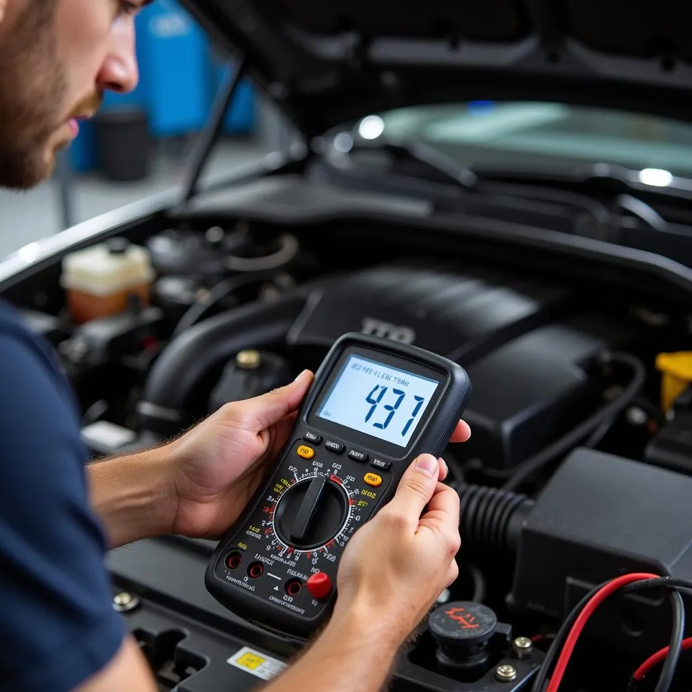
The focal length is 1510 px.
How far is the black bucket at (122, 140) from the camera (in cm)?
548.8
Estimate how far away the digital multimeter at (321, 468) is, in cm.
87.2
